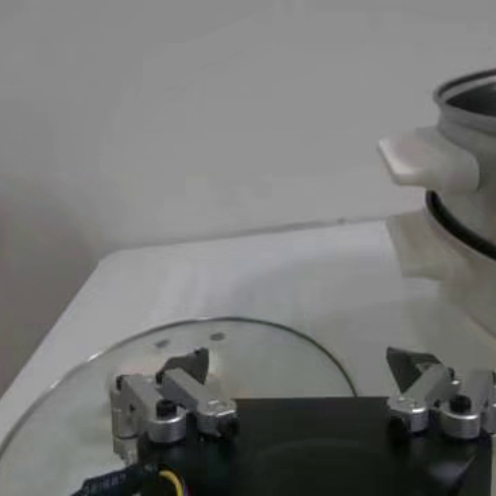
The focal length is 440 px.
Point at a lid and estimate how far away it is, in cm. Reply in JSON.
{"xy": [270, 361], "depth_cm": 40.5}
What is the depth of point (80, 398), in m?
0.396
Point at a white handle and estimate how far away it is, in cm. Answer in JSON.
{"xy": [426, 161], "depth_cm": 25.2}
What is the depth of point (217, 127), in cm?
60.1
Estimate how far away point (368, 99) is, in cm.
58.6
